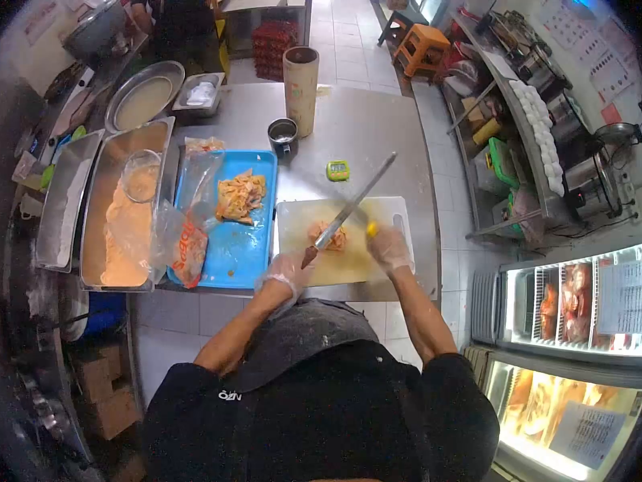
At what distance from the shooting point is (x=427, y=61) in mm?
1658

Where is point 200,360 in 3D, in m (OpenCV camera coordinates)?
(-0.227, 0.225, 0.385)

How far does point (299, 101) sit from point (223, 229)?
421mm

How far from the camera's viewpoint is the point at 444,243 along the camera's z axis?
5.492ft

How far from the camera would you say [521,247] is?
4.031 ft

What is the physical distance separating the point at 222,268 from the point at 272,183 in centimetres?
28.3

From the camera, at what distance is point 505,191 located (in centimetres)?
135.6

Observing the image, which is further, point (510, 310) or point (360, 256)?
point (510, 310)

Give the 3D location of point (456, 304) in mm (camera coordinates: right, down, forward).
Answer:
(1006, 460, 1580)

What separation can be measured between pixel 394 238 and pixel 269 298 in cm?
28.2

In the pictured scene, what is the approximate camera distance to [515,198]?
130.1 centimetres

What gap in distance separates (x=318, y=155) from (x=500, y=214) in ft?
4.58

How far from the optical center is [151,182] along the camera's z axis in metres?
0.65

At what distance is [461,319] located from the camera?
1.51m

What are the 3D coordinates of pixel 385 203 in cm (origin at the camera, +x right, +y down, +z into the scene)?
(19.8, -11.4, 73.2)

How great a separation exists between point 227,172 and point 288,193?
0.20m

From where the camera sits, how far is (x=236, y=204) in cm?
64.2

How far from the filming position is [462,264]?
1585 millimetres

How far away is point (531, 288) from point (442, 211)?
34.96 inches
